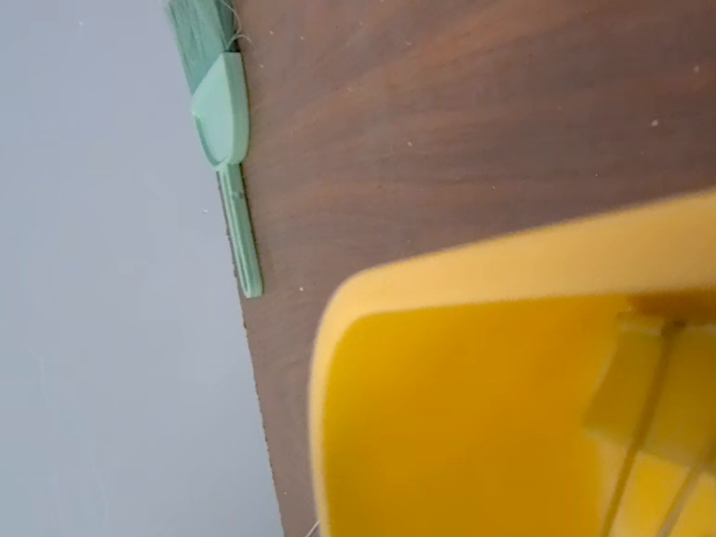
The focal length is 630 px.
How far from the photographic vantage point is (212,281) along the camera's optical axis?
21.70 inches

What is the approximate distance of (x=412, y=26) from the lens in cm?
20.8

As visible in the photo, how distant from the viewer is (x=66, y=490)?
53.0cm

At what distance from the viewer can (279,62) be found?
344 millimetres

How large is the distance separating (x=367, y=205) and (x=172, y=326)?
310 mm

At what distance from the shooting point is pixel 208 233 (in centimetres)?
55.1

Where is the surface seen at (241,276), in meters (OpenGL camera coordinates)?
(-0.068, -0.004, -0.471)

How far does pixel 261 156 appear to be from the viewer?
1.349ft

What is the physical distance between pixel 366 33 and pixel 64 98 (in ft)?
1.131

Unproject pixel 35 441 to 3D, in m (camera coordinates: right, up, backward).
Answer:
(-0.195, -0.104, -0.525)

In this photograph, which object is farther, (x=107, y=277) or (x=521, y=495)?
(x=107, y=277)

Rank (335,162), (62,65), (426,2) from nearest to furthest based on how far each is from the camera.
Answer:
1. (426,2)
2. (335,162)
3. (62,65)

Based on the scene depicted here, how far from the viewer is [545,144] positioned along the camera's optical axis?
0.151 meters

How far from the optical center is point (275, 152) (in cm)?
38.3

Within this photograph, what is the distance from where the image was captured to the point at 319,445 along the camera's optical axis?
0.126 metres

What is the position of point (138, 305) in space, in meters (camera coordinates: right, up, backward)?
(-0.144, -0.023, -0.539)

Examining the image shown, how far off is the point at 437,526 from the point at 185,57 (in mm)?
448

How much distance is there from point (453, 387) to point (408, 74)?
12.2 centimetres

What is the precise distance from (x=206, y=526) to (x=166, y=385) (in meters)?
0.103

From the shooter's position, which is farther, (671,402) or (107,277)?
(107,277)

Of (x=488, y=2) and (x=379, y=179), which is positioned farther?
(x=379, y=179)

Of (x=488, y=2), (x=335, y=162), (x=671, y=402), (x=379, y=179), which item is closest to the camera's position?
(x=671, y=402)
